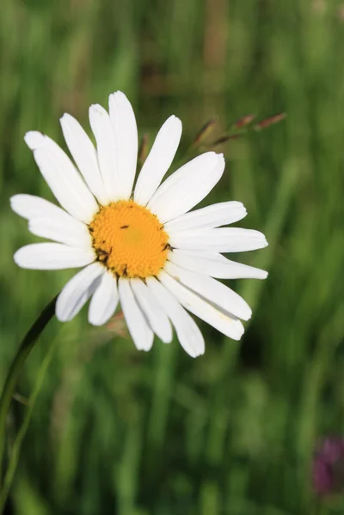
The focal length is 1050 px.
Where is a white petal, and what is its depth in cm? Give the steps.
Pixel: (124, 142)
Edge pixels: (120, 91), (126, 198)
Size in the image = √((126 - 120)² + (198 - 91)²) = 107 px
Physical size ≈ 1.8 cm
Distance from the camera = focal length × physical size / size in the image = 1050 × 1.8 / 107 = 17.7 cm
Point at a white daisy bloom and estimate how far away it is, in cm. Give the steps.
Pixel: (137, 231)
Edge pixels: (39, 133), (237, 339)
Size in the image = √((237 - 39)² + (339 - 133)²) = 286 px
Physical size ≈ 4.7 cm
Distance from the camera = focal length × physical size / size in the image = 1050 × 4.7 / 286 = 17.3 cm
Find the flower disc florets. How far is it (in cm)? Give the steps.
Pixel: (129, 239)
Edge pixels: (100, 209), (159, 271)
Size in the image = √((159 - 100)² + (271 - 209)²) = 86 px
Physical size ≈ 1.4 cm
Distance from the camera = focal length × physical size / size in the image = 1050 × 1.4 / 86 = 17.1 cm
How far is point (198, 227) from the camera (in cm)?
17.8
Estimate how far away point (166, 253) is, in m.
0.176
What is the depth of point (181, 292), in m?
0.169
